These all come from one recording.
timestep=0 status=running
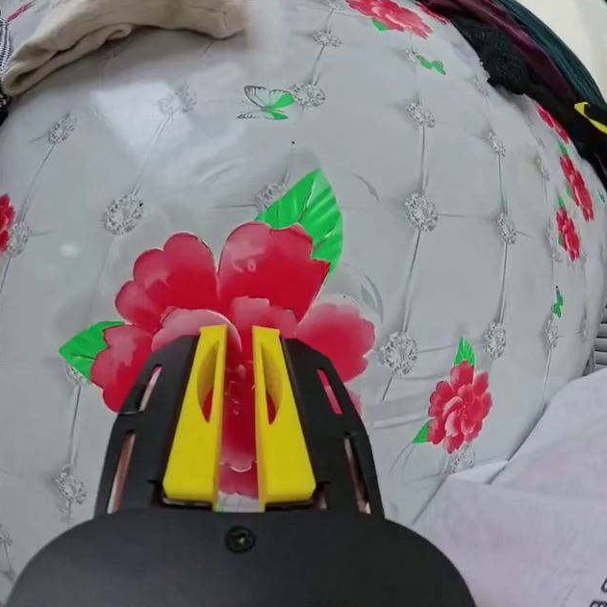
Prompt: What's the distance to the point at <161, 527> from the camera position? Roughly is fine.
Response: 0.04 meters

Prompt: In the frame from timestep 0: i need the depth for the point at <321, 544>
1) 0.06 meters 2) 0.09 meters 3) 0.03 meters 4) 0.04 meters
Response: 4)

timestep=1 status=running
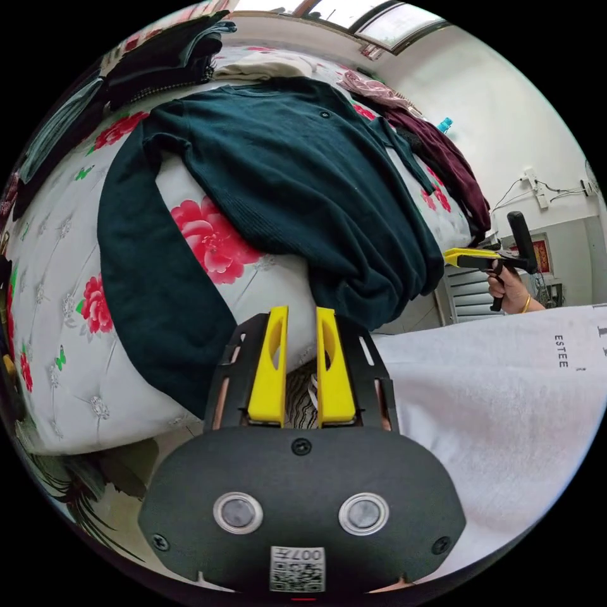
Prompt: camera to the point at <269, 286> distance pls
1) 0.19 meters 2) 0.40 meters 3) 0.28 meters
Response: 1)

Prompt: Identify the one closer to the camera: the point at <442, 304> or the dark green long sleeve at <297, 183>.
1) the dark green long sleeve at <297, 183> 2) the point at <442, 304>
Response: 1)

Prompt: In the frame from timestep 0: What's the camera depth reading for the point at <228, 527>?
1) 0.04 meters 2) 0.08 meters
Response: 1)

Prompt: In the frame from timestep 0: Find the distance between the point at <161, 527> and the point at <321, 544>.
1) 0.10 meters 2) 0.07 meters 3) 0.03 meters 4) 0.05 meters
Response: 3)

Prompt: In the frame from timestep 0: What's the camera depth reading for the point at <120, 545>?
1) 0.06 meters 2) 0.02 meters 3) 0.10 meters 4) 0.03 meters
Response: 4)

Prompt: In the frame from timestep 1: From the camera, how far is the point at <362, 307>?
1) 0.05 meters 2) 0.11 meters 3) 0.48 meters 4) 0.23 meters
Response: 4)

